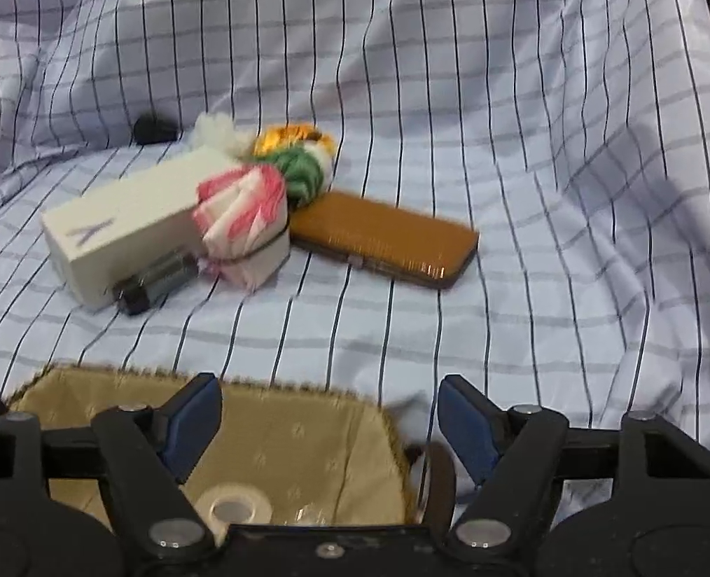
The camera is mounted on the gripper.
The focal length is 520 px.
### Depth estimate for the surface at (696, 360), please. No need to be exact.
0.31 m from the camera.

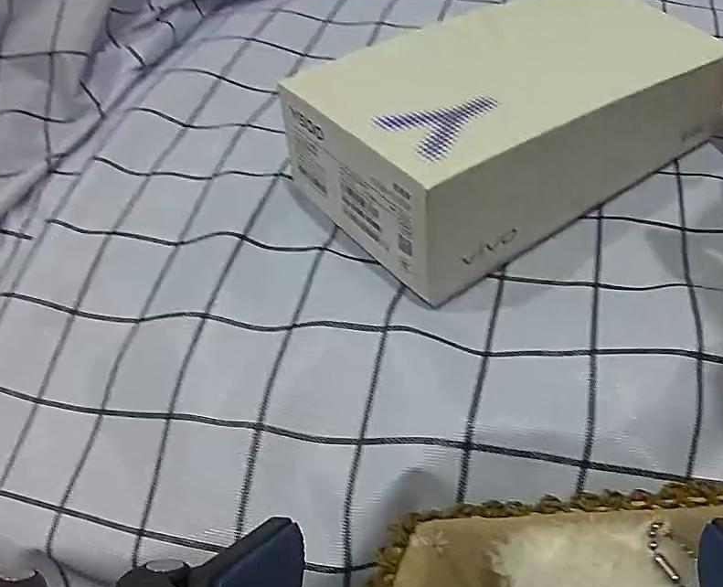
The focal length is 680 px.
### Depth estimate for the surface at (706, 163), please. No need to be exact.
0.28 m from the camera.

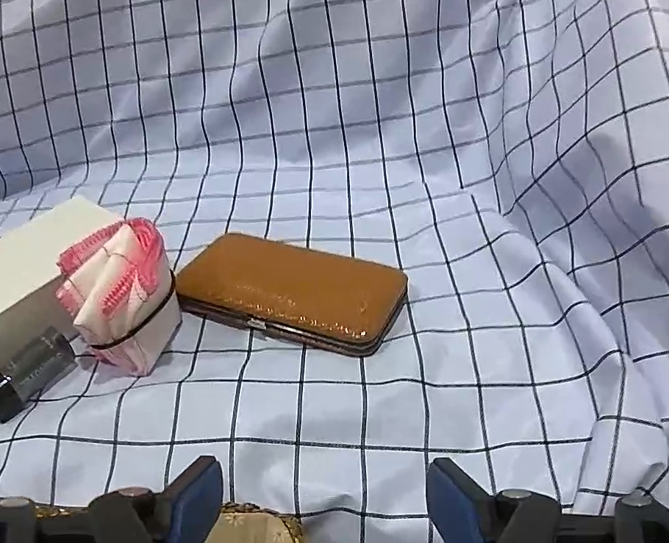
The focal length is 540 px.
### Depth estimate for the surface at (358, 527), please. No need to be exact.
0.25 m from the camera.

